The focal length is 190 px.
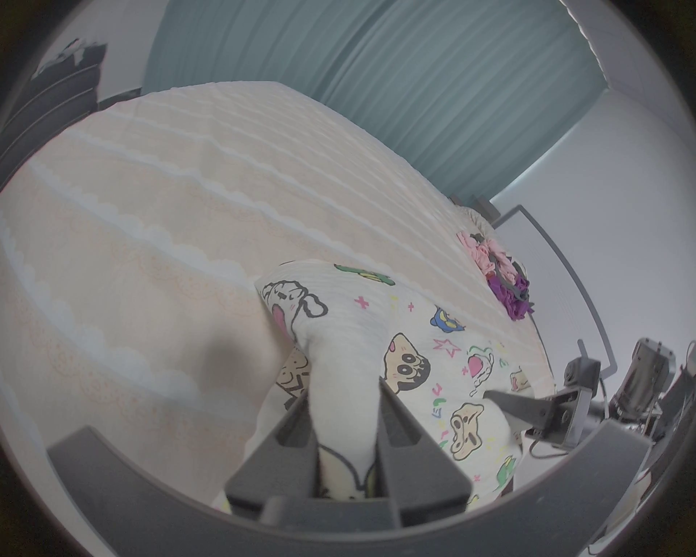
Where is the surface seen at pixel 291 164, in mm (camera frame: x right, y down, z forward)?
(-78, -161, 234)

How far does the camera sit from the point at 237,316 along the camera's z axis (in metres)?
0.103

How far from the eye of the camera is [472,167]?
132.8 centimetres

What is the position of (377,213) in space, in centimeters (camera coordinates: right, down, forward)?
(4.9, -10.8, 29.6)

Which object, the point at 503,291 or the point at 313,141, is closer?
the point at 313,141

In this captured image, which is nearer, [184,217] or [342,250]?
[184,217]

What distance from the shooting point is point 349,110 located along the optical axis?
1041mm

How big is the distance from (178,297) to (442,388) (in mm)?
192

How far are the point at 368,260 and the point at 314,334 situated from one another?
0.144m

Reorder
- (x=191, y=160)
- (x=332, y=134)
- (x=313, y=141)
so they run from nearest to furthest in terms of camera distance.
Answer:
(x=191, y=160) < (x=313, y=141) < (x=332, y=134)

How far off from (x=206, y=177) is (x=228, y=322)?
14.4 cm

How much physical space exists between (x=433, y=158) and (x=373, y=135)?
52.7 cm

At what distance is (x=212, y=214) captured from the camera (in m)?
0.126

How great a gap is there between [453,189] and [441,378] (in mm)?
1913

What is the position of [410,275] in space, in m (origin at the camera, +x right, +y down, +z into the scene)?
(0.087, -0.005, 0.249)

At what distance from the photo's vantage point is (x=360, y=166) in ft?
1.306

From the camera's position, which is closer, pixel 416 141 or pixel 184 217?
pixel 184 217

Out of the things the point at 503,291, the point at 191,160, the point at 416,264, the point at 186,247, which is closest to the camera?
the point at 186,247

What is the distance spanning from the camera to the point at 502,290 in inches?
21.90

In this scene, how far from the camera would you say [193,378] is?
0.233ft

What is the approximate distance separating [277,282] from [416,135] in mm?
1616

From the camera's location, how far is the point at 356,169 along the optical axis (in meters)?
0.365

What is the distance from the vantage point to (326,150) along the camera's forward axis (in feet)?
1.121
